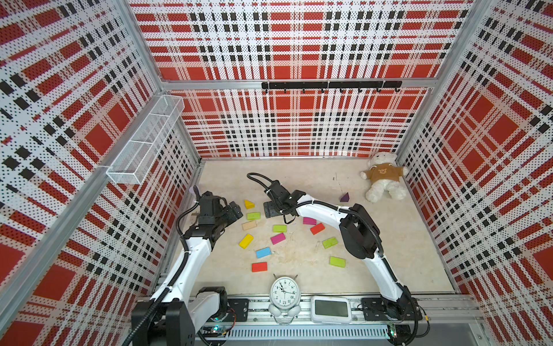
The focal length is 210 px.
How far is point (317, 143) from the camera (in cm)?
123.4
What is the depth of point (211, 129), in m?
1.12
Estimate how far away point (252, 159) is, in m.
1.30
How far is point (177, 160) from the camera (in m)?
1.08
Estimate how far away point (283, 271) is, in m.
0.84
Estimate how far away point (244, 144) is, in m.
1.23
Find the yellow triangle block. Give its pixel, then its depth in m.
(248, 205), 1.024 m
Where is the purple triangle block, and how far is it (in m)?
(345, 198), 1.034 m
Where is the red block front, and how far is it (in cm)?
(259, 267), 84.8 cm
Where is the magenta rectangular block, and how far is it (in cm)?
(276, 239), 91.9 cm
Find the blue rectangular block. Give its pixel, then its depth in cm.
(265, 251), 88.4 cm
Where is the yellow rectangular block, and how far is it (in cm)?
(248, 239), 91.6 cm
